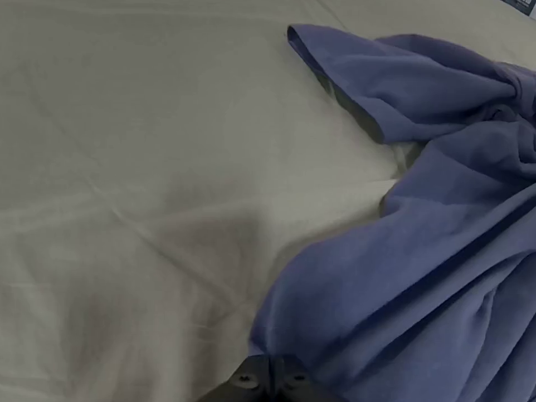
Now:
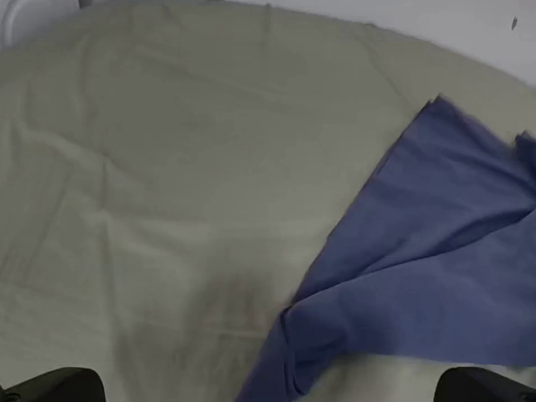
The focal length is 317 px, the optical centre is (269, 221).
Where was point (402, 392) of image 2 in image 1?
out of view
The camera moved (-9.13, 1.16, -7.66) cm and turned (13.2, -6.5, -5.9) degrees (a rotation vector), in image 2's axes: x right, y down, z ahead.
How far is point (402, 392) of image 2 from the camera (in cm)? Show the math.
Same point in image 1: out of view, so can't triangulate
Estimated depth ≈ 15.0 cm
